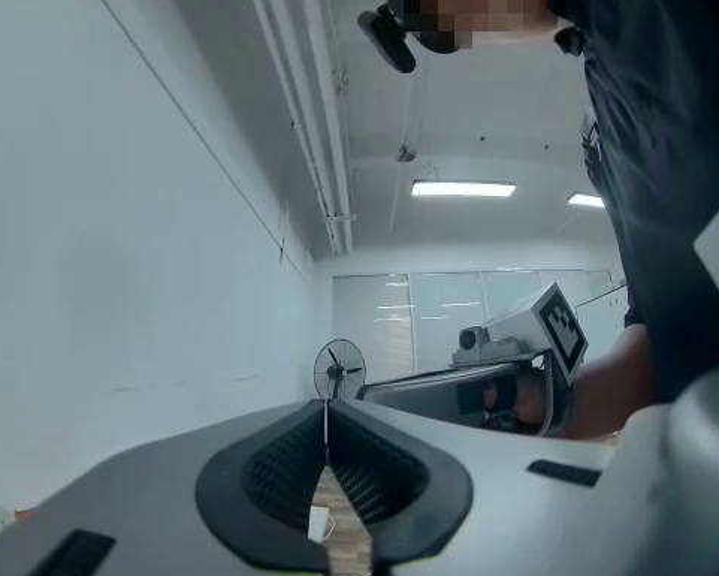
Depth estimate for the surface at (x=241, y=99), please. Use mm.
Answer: 1070 mm
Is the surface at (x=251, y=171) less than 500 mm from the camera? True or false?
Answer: false
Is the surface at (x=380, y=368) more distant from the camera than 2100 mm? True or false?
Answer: true
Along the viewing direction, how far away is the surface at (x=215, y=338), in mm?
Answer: 872 mm
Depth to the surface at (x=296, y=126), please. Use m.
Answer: 1.286 m
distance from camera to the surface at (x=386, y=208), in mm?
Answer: 3297 mm
